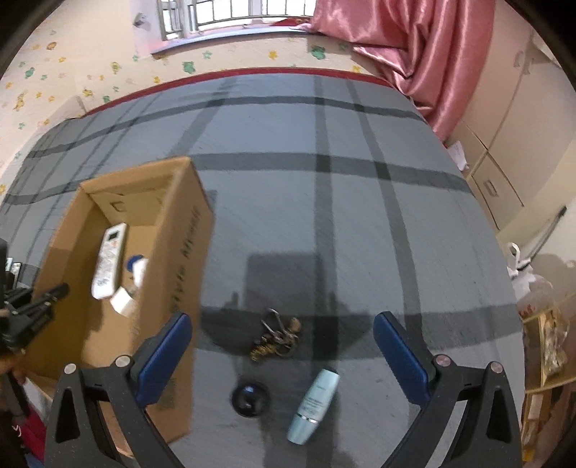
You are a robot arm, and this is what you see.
Guess how far the keys at (275, 336) is from the lens. Give it in inches. Round it. -> about 9 inches
what is distance between the black knob at (250, 395) and the keys at (275, 336)
Give it in inches. Round it. -> about 3 inches
How far away from the viewer does the grey plaid bedspread at (324, 216) sit (inches)? Round it. -> about 13 inches
camera to point (220, 75) distance pls
Give it in inches. Round it. -> about 33 inches
Calculate the distance from the pale tube at (314, 404) to the grey plaid bedspread at (324, 216). Give it in inches. Round it. -> about 10 inches
From this vantage point, how far off is the pale tube at (314, 404) (inches)? Round it. -> about 7 inches
